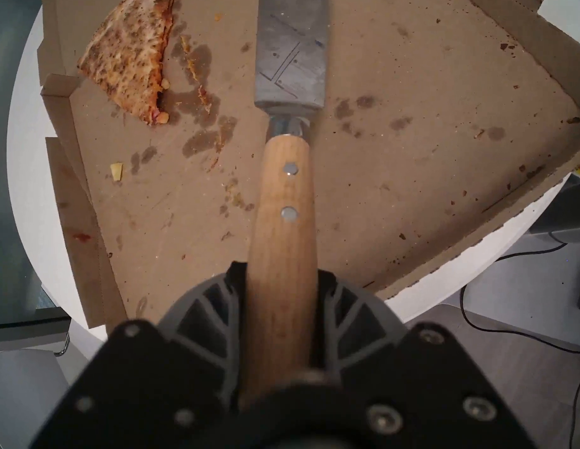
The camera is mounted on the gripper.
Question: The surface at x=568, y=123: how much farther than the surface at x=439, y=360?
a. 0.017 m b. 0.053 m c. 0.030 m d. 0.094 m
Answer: d

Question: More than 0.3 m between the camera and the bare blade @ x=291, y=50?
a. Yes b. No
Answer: b

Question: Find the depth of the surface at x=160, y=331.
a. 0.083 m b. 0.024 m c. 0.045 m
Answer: a

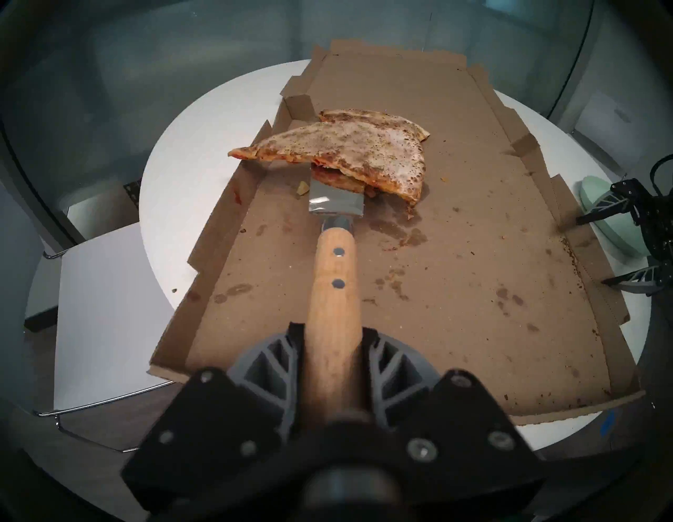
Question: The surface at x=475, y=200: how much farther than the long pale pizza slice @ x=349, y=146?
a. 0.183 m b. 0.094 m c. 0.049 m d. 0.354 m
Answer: b

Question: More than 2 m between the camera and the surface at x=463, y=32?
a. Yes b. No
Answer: b

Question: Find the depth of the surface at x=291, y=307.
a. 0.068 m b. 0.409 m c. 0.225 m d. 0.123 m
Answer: c

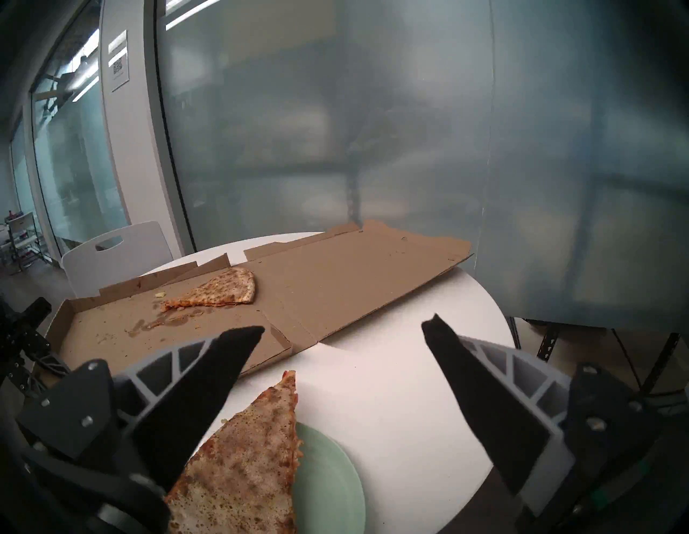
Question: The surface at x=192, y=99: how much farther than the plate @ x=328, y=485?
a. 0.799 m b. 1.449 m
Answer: a

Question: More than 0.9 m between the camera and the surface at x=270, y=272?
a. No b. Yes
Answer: a

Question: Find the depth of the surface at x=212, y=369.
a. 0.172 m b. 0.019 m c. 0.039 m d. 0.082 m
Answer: d

